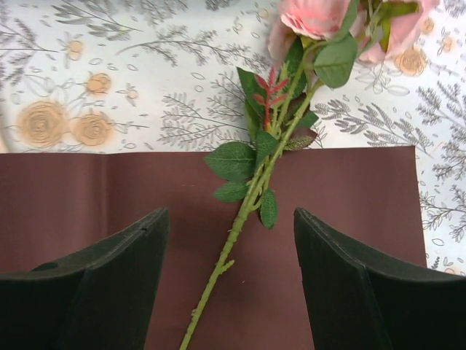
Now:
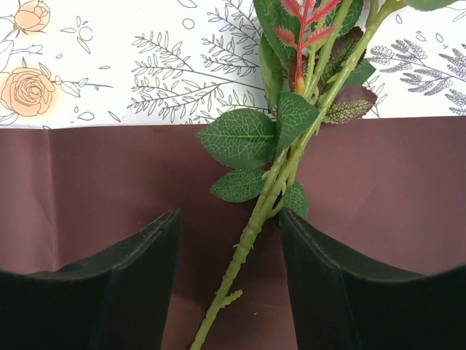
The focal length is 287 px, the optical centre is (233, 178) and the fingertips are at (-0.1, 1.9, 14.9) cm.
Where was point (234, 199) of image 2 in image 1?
[228, 200]
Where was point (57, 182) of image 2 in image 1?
[108, 189]
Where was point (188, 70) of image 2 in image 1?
[198, 117]
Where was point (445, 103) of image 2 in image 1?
[364, 139]
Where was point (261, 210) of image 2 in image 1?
[246, 206]
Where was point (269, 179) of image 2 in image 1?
[251, 185]
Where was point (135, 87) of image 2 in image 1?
[163, 127]
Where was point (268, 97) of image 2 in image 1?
[250, 134]
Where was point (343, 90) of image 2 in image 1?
[295, 130]
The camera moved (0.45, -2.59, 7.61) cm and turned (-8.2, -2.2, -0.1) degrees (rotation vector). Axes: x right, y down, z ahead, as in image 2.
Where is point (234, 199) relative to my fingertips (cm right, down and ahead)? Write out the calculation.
Same point in image 1: (228, 200)
Lens distortion: small
With the camera's turn undone = (228, 200) rotated by (8.2, 2.2, 0.1) degrees = (239, 159)
Shift in y = 159 - 199 = -40 px
Pixels from centre = 159 - 178 = -19 px
Depth = (focal length * move down - pixels from centre * move ahead) / shift = (287 * (-2.59) - (-19) * 7.61) / (-40) = (-743.33 - (-144.59)) / (-40) = -598.74 / (-40) = 15.0 cm
Right of the camera = (x - centre x) * depth / focal length = (234 - 233) * 15.0 / 287 = 0.1 cm
Down from the camera = (y - centre y) * depth / focal length = (199 - 178) * 15.0 / 287 = 1.1 cm
Offset = (right, down, depth) - fingertips = (0.1, 1.1, 15.0) - (-0.1, 1.9, 14.9) = (0.2, -0.8, 0.1) cm
Between the fingers? maybe
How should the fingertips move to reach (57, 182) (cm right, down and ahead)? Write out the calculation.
Same point in image 1: (108, 189)
Lens distortion: small
With the camera's turn undone = (108, 189) rotated by (8.2, 2.2, 0.1) degrees = (120, 148)
Shift in x = 120 - 57 = 63 px
Pixels from centre = 120 - 233 = -113 px
Depth = (focal length * move right - pixels from centre * move ahead) / shift = (287 * 0.45 - (-113) * 7.61) / 63 = (129.15 - (-859.93)) / 63 = 989.08 / 63 = 15.7 cm
Right of the camera = (x - centre x) * depth / focal length = (57 - 233) * 15.7 / 287 = -9.6 cm
Down from the camera = (y - centre y) * depth / focal length = (182 - 178) * 15.7 / 287 = 0.2 cm
Offset = (right, down, depth) - fingertips = (-9.6, 0.2, 15.7) - (-0.1, 1.9, 14.9) = (-9.5, -1.7, 0.8) cm
Between the fingers? no
